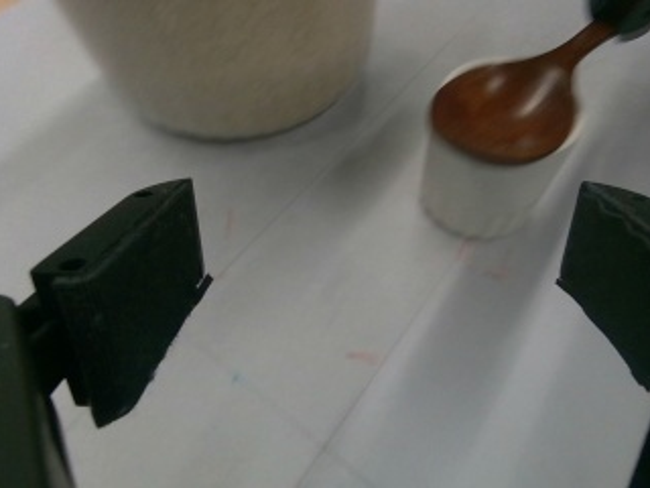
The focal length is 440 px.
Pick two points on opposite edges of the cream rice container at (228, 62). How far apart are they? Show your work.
Physical size ≈ 14.3 cm
Edges: (102, 70), (362, 70)
Apparent size = 362 - 102 = 260 px
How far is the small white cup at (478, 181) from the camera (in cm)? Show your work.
Physical size ≈ 6.8 cm
Edges: (421, 192), (563, 167)
Apparent size = √((563 - 421)² + (192 - 167)²) = 144 px
Distance = focal length × physical size / apparent size = 440 × 6.8 / 144 = 20.8 cm
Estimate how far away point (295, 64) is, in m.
0.22
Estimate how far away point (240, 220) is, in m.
0.24
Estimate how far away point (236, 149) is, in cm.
26.6
